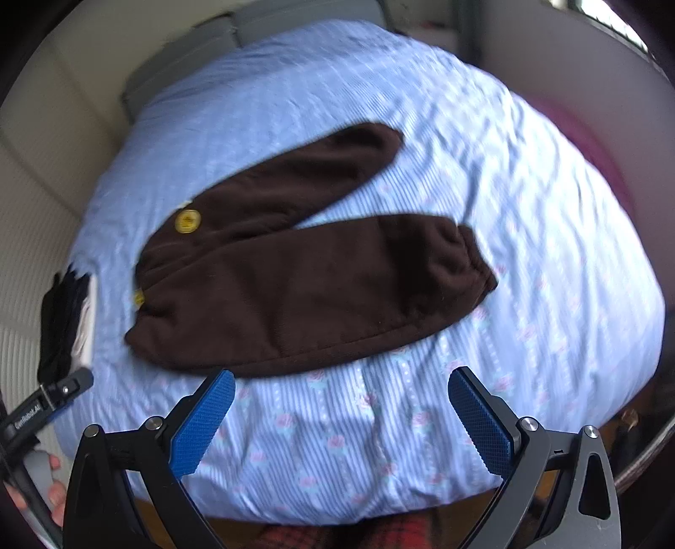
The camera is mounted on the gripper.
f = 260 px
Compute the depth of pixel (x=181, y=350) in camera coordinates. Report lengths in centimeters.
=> 27.9
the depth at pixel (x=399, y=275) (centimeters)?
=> 27.5
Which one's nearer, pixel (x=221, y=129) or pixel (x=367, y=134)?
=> pixel (x=367, y=134)
